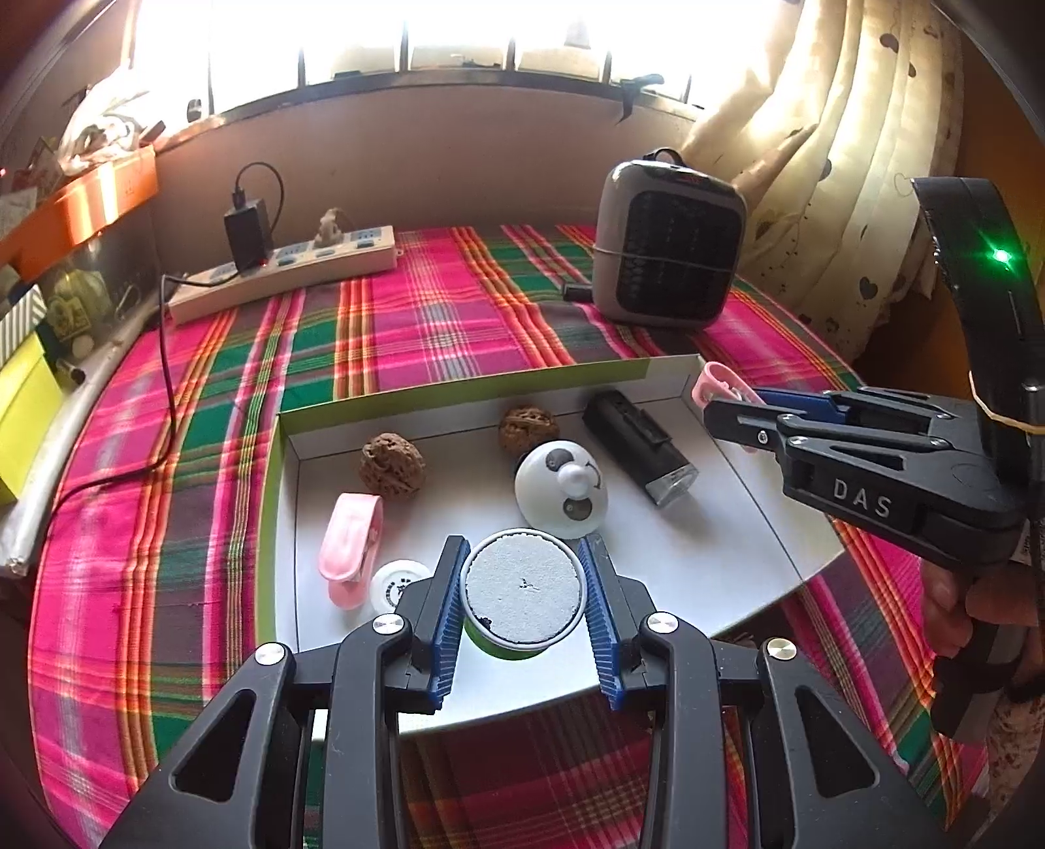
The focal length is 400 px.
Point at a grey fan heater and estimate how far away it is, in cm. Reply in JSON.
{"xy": [665, 241], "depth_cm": 25.1}
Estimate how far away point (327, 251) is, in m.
0.328
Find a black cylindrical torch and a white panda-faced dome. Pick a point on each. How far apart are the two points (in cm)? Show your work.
Black cylindrical torch: pixel (637, 448), depth ≈ 19.0 cm
White panda-faced dome: pixel (561, 490), depth ≈ 17.1 cm
Offset across the image ≈ 4.3 cm
Depth offset = 19.0 - 17.1 = 1.9 cm
Distance = √(offset across the image² + depth offset²) = √(4.3² + 1.9²) = 4.7 cm
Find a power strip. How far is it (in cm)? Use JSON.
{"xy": [287, 271], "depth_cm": 31.1}
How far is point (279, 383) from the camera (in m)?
0.234
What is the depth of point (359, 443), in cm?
19.6
